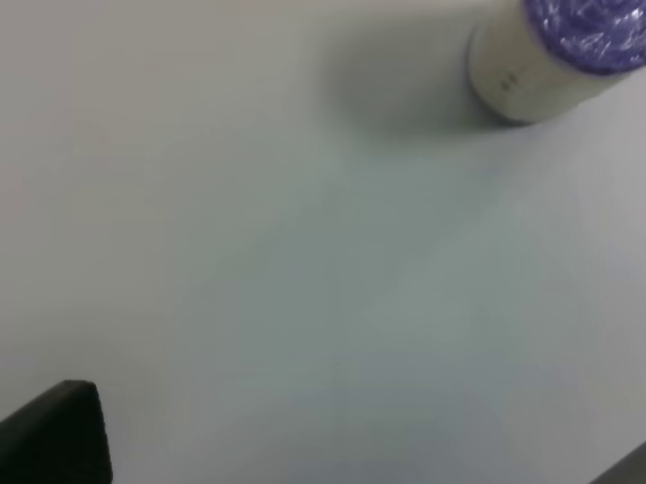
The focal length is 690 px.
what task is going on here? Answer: It's not clear from this one frame, though the gripper may be getting ready to pick something up, as nothing is visibly held.
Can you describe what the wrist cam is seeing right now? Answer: The view is mostly a plain, pale surface with soft shadows on it. A whitish cylindrical object with a shiny purple top is partly cut off at the upper right. Dark shapes, probably parts of the gripper, poke in at the bottom corners.
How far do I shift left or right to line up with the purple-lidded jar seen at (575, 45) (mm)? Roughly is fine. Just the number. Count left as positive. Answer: -74
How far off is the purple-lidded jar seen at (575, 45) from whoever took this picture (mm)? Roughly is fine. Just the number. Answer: 248
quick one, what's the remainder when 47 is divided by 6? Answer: The remainder is 5.
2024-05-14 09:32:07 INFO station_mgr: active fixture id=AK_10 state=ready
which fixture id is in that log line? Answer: The fixture id is AK_10.
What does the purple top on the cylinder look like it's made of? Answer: It looks like shiny, wrinkled plastic film or foil.
